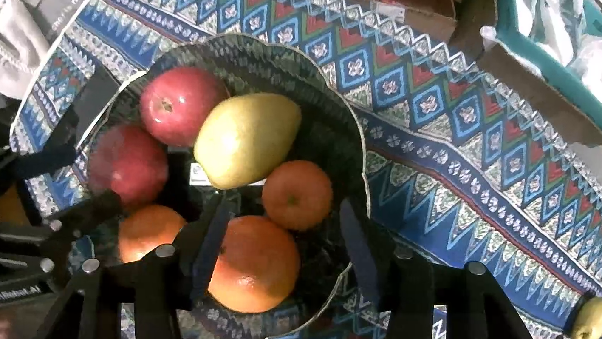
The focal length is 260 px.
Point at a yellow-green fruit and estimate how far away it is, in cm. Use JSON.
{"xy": [248, 134], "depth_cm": 15.9}
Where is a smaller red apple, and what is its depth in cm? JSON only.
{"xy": [177, 101], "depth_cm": 18.0}
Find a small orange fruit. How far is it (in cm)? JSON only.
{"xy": [151, 226], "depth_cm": 16.3}
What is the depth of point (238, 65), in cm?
22.8
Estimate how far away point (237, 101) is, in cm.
16.7
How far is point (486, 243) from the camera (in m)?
0.148
